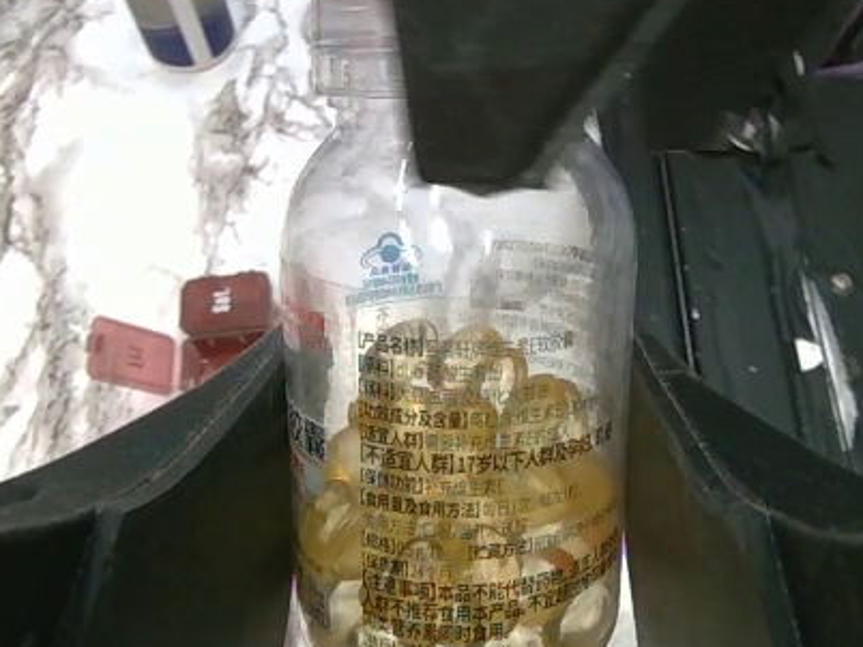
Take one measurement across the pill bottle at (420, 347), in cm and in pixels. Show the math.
Real span ≈ 4.6 cm
Endpoints: (285, 341), (628, 358)
Span in the image = √((628 − 285)² + (358 − 341)²) = 343 px
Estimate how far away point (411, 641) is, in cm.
10.5
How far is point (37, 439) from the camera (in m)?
0.364
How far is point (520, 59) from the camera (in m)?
0.075
